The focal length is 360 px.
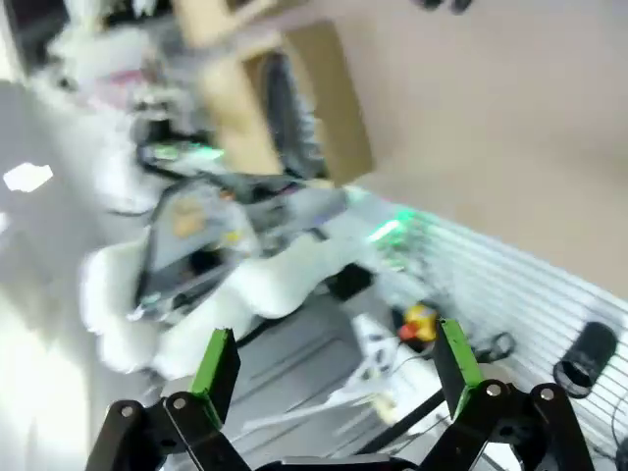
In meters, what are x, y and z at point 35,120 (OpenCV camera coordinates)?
(-3.973, -1.758, 3.790)

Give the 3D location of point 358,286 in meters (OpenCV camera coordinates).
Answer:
(0.303, 0.292, 2.433)

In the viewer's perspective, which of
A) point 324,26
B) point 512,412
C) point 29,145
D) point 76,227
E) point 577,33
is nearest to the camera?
point 512,412

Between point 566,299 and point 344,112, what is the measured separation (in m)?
0.47

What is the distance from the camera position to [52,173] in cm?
387.4

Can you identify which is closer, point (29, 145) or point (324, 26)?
point (324, 26)

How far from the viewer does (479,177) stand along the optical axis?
37.7cm

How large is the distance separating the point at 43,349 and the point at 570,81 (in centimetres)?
289.9

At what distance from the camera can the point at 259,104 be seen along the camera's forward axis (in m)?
0.61

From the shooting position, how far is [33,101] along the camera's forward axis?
3.87 metres

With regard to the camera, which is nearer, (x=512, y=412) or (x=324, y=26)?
(x=512, y=412)

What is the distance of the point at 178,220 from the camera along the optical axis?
9.648 ft

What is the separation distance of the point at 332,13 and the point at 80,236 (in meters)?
4.70

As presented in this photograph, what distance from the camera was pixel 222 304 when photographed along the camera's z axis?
0.73m

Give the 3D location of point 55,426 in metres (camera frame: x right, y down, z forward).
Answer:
(-1.610, 1.138, 1.598)

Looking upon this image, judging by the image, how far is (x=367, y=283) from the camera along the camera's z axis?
2469 millimetres

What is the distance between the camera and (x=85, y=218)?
4602 mm

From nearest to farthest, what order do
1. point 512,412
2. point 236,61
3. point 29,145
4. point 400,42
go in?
point 512,412
point 400,42
point 236,61
point 29,145

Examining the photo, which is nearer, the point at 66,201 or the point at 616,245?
the point at 616,245

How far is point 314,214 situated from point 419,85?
7.182 feet

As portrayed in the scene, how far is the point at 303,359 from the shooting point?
3.85 meters

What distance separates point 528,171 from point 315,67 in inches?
11.96

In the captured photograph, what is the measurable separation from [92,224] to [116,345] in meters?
5.16
